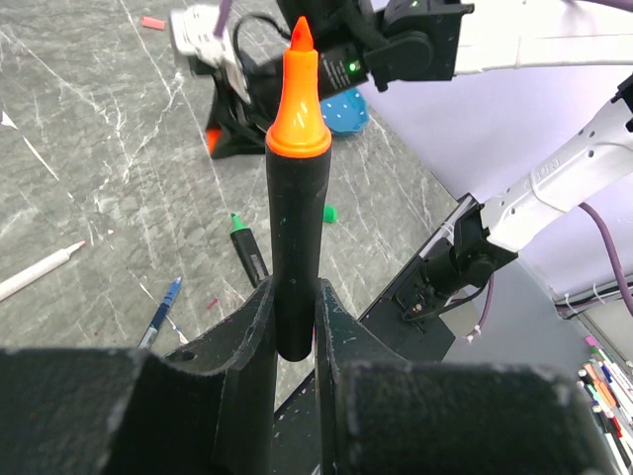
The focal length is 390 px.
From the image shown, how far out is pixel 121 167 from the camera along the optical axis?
44.7 centimetres

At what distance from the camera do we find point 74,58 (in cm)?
48.8

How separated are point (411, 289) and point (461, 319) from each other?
10.5 cm

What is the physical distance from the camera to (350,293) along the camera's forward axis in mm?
527

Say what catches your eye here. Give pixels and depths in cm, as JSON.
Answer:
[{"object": "pink cap", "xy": [153, 22], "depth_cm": 58.9}]

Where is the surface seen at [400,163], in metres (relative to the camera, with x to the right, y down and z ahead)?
(0.165, -0.148, 0.751)

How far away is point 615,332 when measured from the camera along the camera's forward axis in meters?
0.836

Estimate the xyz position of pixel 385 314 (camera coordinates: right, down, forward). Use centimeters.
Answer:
(9.7, 10.3, 53.7)

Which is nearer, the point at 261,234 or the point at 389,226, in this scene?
the point at 261,234

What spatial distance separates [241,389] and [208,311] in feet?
1.202

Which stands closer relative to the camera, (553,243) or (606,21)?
(606,21)

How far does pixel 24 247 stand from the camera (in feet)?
1.170

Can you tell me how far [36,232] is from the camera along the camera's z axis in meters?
0.368

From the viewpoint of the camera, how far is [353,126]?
0.710 metres

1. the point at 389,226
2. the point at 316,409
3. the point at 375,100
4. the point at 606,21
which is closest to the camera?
the point at 606,21

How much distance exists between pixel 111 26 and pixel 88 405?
667 millimetres

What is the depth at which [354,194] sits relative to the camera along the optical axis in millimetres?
635

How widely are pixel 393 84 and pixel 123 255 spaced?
64.9cm
